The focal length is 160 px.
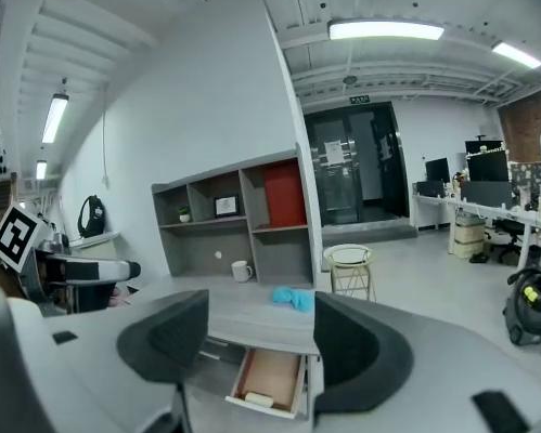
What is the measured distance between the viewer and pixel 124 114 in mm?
1066

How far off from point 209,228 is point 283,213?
473mm

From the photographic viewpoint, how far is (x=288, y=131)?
2.428 feet

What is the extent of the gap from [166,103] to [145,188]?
0.680 m

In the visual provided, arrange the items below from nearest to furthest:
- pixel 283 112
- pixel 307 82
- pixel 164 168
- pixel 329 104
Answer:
pixel 283 112, pixel 164 168, pixel 307 82, pixel 329 104

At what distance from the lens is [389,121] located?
271.2 cm

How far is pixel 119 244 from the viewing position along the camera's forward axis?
1384mm

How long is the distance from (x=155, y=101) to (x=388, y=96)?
3916mm

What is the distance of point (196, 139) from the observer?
884mm

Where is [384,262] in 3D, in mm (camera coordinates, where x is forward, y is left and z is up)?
(2062, -1632, -662)

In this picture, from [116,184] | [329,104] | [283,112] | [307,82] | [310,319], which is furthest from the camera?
[329,104]

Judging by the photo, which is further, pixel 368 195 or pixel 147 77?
pixel 368 195

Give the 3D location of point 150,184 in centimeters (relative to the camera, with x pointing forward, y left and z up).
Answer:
(106.9, 92.9, 24.6)

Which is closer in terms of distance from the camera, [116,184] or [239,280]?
[239,280]

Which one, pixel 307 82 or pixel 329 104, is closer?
pixel 307 82

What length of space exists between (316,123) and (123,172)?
3.426m

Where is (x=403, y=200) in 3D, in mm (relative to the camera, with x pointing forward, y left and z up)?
(2937, -2817, 315)

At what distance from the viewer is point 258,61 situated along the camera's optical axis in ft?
2.292

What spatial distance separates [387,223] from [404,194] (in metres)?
0.730

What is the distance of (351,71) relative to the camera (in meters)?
1.746

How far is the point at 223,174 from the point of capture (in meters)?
0.771

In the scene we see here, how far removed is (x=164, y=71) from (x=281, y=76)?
0.990m

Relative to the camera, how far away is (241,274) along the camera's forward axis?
2.698 feet
